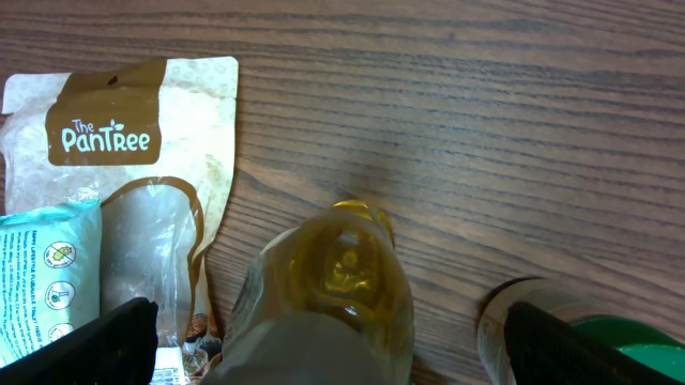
To bring the jaws onto the brown-and-cream snack pouch vertically in the wrist view, the gripper should travel 16 mm up.
Along the tool axis, the teal packet sits beyond the tool tip by 69 mm.
Relative to my fingers, the brown-and-cream snack pouch is on my left.
